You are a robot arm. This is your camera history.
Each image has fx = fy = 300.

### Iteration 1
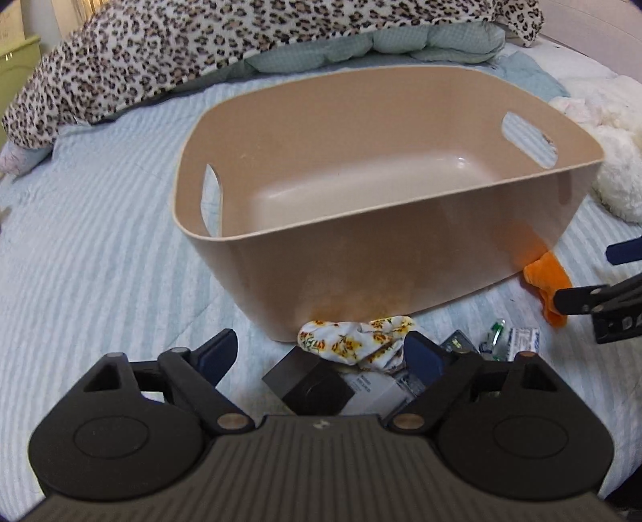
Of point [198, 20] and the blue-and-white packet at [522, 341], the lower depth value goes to the blue-and-white packet at [522, 341].
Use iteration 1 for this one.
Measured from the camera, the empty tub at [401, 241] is 5.1 in away.
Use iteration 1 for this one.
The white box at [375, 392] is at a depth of 5.9 in.

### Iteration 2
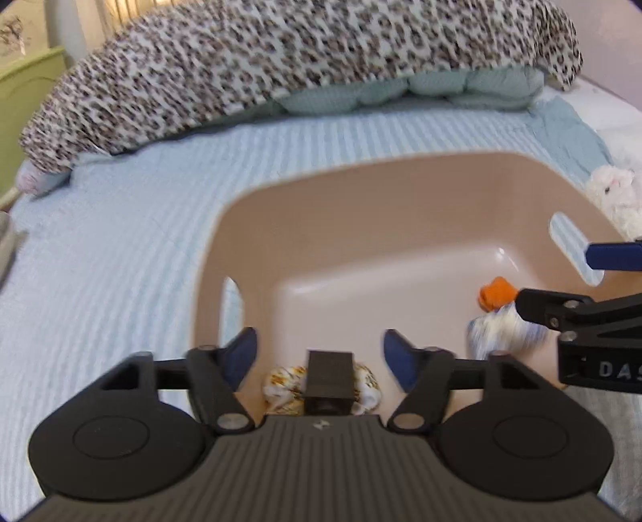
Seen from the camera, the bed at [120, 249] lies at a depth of 14.2 in.
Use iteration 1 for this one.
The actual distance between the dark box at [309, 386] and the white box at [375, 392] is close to 1.4 in.
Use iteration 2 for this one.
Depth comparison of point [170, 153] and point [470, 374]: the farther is point [170, 153].
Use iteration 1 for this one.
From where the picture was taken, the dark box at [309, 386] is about 5.7 in away.
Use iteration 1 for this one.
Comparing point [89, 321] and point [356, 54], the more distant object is point [356, 54].
